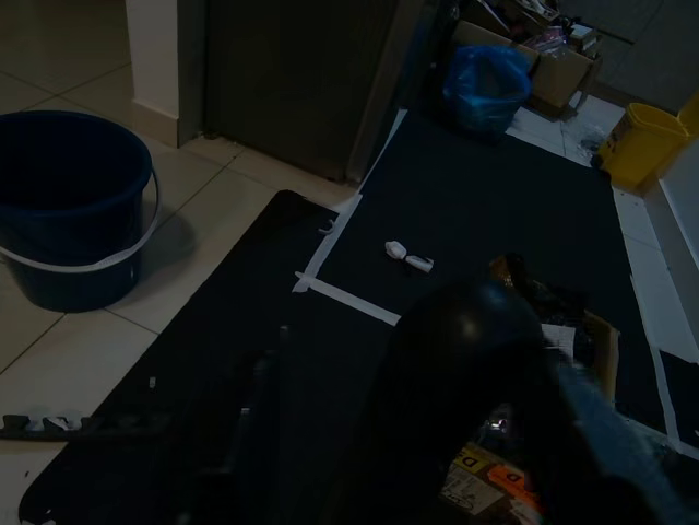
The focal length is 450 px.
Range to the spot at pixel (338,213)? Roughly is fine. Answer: 109 cm
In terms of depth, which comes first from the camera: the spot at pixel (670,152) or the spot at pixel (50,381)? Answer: The spot at pixel (50,381)
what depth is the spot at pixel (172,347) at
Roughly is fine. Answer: 74 cm
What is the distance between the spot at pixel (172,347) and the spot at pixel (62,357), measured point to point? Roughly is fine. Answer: 16 cm
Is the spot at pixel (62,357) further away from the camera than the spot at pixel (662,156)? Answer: No
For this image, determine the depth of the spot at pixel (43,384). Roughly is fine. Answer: 65 cm
